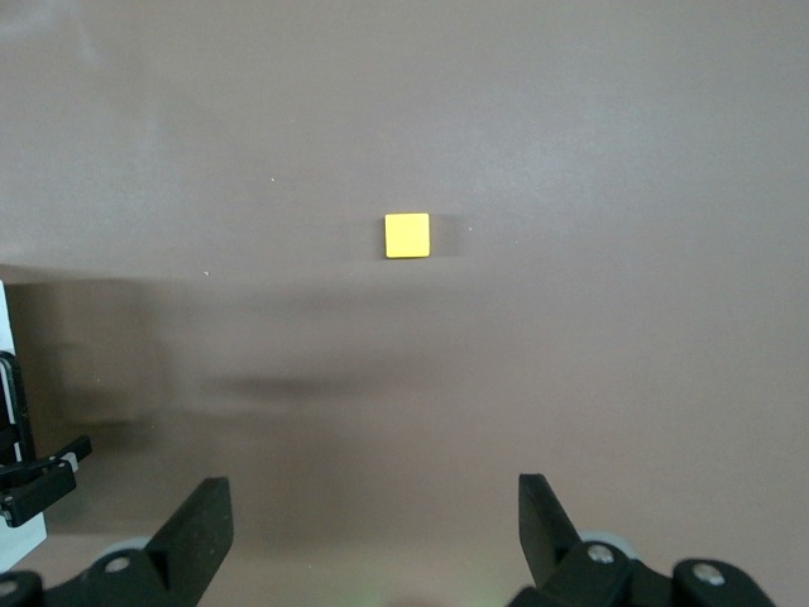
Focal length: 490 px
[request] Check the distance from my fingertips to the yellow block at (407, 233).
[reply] Roughly 44.6 cm.
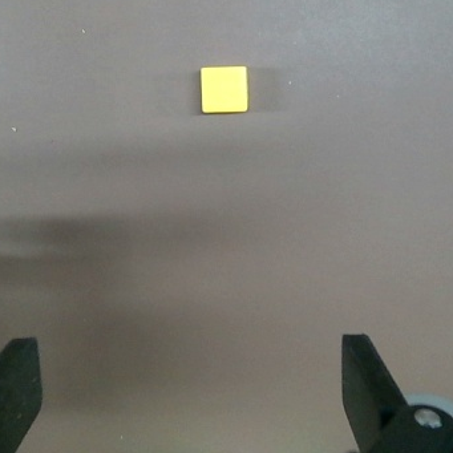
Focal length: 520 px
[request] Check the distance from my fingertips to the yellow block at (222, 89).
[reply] Roughly 44.6 cm.
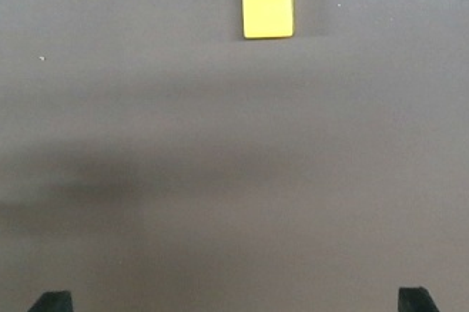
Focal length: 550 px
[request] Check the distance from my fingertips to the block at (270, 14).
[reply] Roughly 44.5 cm.
